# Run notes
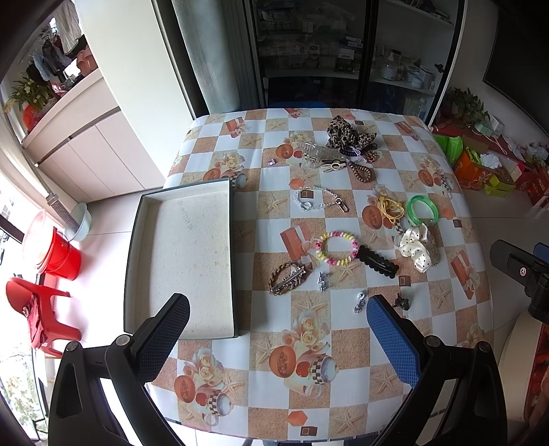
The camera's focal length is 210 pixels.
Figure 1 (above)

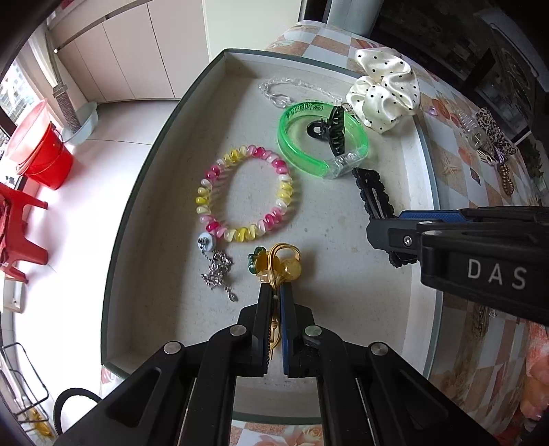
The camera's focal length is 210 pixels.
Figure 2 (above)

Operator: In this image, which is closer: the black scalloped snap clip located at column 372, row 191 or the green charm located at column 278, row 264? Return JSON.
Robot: {"result": "green charm"}
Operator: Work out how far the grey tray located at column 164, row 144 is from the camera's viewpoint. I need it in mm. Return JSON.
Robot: {"result_mm": 124}
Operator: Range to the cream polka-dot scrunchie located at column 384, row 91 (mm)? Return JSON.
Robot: {"result_mm": 126}
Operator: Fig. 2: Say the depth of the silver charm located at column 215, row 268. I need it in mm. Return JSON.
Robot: {"result_mm": 128}
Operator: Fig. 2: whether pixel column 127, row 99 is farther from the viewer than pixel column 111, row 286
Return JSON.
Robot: {"result": true}
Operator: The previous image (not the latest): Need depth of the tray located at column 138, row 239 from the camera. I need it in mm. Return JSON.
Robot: {"result_mm": 371}
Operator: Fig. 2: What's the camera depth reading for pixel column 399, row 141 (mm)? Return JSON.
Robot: {"result_mm": 184}
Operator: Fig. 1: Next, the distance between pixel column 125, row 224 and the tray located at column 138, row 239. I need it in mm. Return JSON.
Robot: {"result_mm": 993}
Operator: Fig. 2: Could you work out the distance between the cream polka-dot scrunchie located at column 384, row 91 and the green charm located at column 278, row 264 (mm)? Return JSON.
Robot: {"result_mm": 158}
